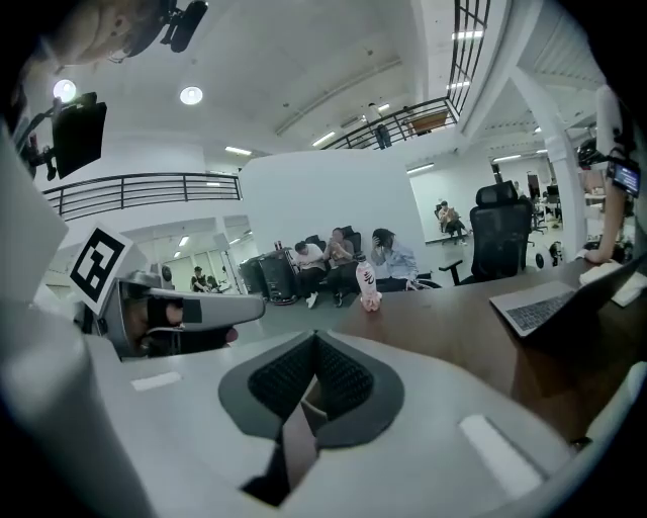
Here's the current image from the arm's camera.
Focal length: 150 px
Tell me if the surface at (248, 174) is nearer to the camera than 200 centimetres.
no
Along the optical axis, what's the offset from the surface at (405, 329) to the surface at (381, 145)? A rough figure will do. Write numbers in words.
three hundred two centimetres
The surface at (248, 174) from the surface at (405, 329), distance? A rough figure will do. Write numbers in words.
four hundred seventy-four centimetres
Determine whether the surface at (217, 264) is positioned at a distance of less than 400 centimetres from the camera.
no
How much depth separates the surface at (283, 323) from the surface at (370, 132)? A rough figure will do. Write numbers in words.
one hundred fifteen centimetres
Depth of the surface at (280, 198) from the viewer? A rough figure will do. Write numbers in words.
three hundred twenty-five centimetres
How far does the surface at (283, 323) sit from the surface at (280, 198)? A rough figure will do. Write numbers in words.
two hundred fifty-six centimetres
distance from the surface at (370, 132) to the surface at (217, 264)? A rough figure will do. Write numbers in words.
eight hundred ninety-four centimetres
